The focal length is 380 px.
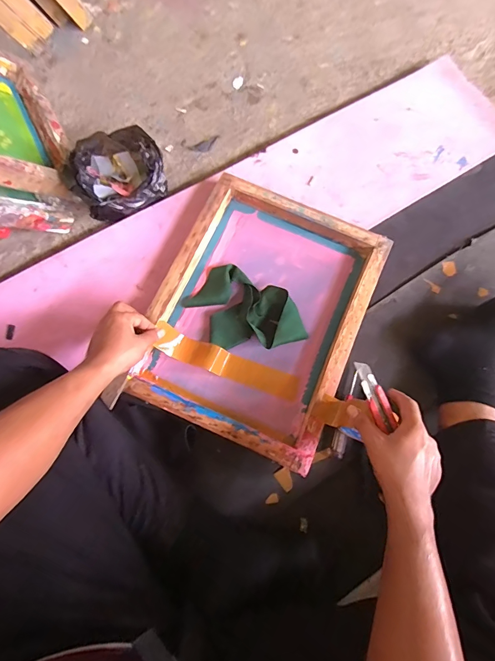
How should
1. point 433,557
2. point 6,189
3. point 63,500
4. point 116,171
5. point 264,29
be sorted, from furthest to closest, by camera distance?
point 264,29, point 116,171, point 6,189, point 63,500, point 433,557

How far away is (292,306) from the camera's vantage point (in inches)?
26.38

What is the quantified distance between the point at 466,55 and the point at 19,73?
1014 mm

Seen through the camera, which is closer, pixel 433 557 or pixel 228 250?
pixel 433 557

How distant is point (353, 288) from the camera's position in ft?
2.345

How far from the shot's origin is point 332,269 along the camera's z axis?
729 millimetres

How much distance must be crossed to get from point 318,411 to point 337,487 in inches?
4.84

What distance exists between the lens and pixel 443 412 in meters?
0.620

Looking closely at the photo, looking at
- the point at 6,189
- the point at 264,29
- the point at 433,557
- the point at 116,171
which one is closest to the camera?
the point at 433,557

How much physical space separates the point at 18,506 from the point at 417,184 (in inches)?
34.20

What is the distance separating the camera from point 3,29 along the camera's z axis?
757mm

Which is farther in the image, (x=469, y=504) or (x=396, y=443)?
(x=469, y=504)

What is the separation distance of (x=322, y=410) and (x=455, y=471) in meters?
0.210

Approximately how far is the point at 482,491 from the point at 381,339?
280 millimetres

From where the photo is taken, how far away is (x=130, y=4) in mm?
895

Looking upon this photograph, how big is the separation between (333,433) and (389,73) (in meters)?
0.841

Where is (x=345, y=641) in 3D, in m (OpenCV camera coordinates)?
(0.124, 0.394, 0.479)

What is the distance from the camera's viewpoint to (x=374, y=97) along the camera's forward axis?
2.720ft

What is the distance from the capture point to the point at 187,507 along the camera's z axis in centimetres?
56.7

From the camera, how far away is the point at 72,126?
79.4cm

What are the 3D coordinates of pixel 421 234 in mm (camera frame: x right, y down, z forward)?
(356, -197, 773)

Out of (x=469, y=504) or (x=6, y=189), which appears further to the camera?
(x=6, y=189)

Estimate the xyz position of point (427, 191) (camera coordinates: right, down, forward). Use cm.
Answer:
(37.5, -28.8, 78.5)
